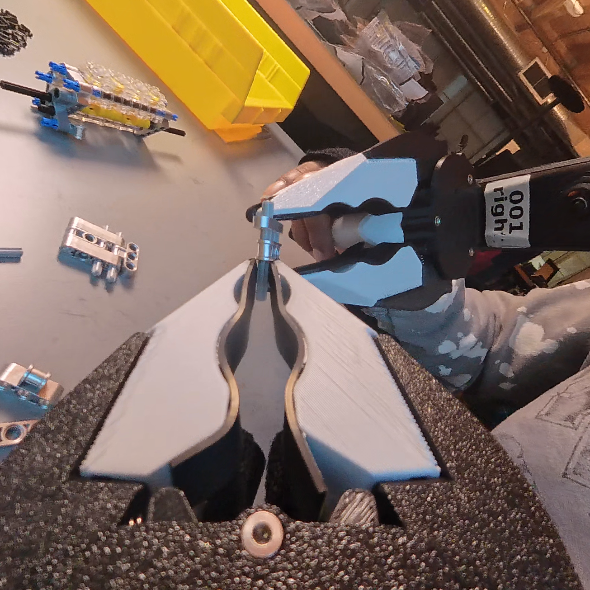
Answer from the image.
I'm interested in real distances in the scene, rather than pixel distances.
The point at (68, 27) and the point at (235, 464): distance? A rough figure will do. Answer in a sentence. The direct distance between the point at (68, 27) and the point at (235, 464) works out to 0.43 meters.
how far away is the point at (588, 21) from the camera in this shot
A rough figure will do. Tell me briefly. The scene depth at the point at (588, 21) is 4.80 meters.
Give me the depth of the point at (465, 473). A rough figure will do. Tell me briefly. The depth of the point at (465, 473) is 0.07 meters.
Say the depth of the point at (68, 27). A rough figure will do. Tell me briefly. The depth of the point at (68, 27) is 0.33 meters.
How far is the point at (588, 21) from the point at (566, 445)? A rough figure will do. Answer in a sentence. The 3D distance between the point at (588, 21) and the point at (566, 445) comes to 6.59 meters.
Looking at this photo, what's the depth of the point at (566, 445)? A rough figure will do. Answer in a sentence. Seen from the camera, the point at (566, 445) lies at a depth of 0.26 meters.
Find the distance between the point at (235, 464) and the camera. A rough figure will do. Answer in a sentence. The point at (235, 464) appears at a camera distance of 0.08 meters.
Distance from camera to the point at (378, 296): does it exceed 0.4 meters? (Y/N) N
